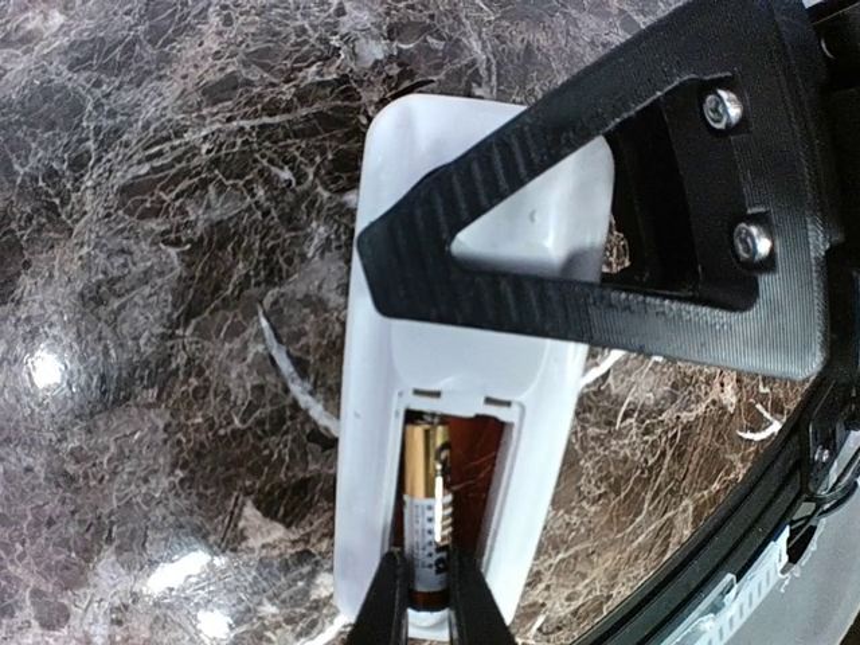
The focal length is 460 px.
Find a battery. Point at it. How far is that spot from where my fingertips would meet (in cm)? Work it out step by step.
Where the fingertips would meet: pixel (429, 568), depth ≈ 9.2 cm
Battery: pixel (427, 509), depth ≈ 8.9 cm
Forward = object depth - fingertip depth = 8.9 - 9.2 = -0.3 cm
Right of the fingertips ≈ -0.1 cm
Down from the fingertips ≈ -1.6 cm
Total distance = sqrt(forward^2 + right^2 + down^2) = sqrt((-0.3)^2 + (-0.1)^2 + (-1.6)^2) = 1.6 cm
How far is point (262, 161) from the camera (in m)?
0.121
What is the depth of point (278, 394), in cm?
12.3
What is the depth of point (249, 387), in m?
0.120
